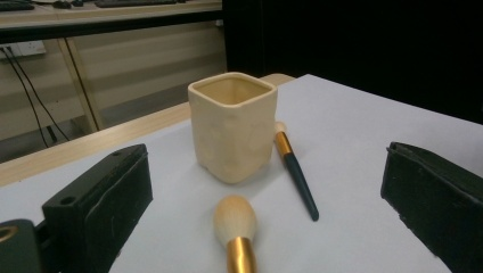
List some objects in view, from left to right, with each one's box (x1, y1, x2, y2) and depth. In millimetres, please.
- white power socket: [0, 41, 47, 59], 1047 mm
- beige ceramic cup: [188, 73, 278, 183], 241 mm
- makeup brush: [213, 196, 257, 273], 216 mm
- makeup brush: [275, 122, 319, 222], 349 mm

